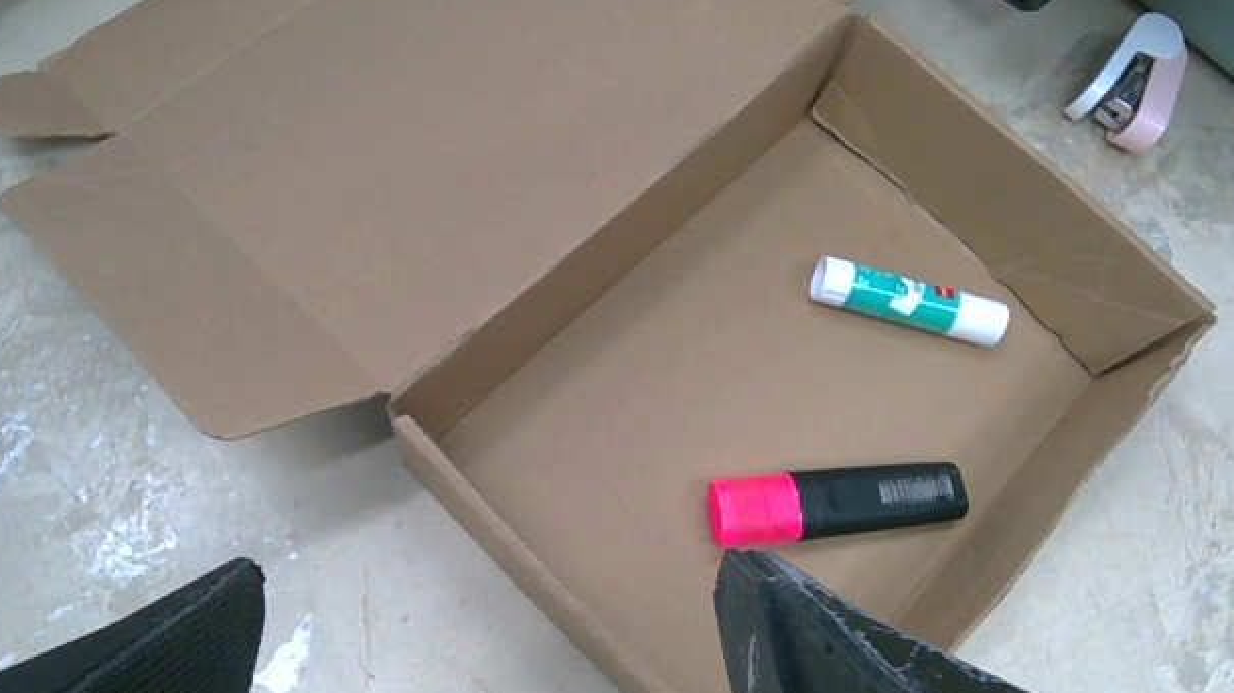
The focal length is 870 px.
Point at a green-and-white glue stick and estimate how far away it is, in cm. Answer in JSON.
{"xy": [862, 288], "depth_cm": 36.6}
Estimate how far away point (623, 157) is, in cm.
33.1
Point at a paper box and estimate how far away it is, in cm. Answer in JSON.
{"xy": [475, 181], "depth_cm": 32.9}
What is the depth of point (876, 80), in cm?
37.3
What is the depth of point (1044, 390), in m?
0.381
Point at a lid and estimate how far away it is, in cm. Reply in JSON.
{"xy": [390, 102], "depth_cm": 35.0}
